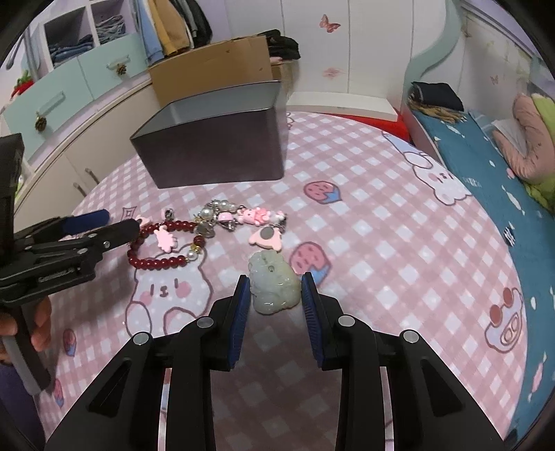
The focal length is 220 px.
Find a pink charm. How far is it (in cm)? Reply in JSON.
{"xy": [266, 237], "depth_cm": 15.2}
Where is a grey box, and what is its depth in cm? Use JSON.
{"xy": [224, 135], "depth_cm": 15.6}
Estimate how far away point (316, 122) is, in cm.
25.2
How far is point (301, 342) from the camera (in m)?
0.108
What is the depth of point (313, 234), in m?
0.151
